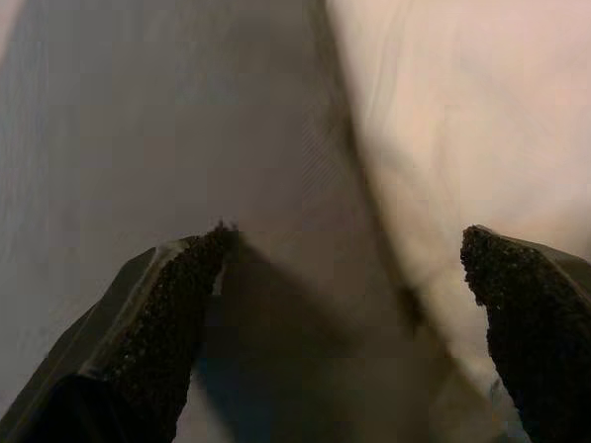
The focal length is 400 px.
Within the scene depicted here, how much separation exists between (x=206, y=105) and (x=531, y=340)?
10.7 cm

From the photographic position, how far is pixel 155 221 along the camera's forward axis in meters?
0.119

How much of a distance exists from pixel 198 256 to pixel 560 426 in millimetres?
77

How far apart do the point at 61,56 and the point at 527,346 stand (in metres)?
0.163

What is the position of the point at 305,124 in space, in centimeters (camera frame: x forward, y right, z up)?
(13.0, 0.3, 3.2)

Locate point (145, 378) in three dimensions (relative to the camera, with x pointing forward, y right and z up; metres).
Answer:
(0.067, -0.025, -0.026)

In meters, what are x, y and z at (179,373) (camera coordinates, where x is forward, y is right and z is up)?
(0.078, -0.022, -0.029)

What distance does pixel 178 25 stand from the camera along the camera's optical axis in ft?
0.444

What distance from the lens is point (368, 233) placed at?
0.417 ft

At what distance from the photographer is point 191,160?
123 millimetres

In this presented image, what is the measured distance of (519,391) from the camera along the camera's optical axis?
8.2 cm

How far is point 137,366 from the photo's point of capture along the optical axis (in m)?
0.065

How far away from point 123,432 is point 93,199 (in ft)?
0.256

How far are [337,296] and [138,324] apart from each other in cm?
6.9

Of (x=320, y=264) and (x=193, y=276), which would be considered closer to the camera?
(x=193, y=276)

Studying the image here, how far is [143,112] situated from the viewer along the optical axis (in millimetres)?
128

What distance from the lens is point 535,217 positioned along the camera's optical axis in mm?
114

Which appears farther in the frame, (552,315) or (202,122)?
(202,122)

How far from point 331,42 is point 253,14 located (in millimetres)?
30

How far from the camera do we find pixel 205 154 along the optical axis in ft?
0.403

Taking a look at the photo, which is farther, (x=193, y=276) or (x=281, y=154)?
(x=281, y=154)
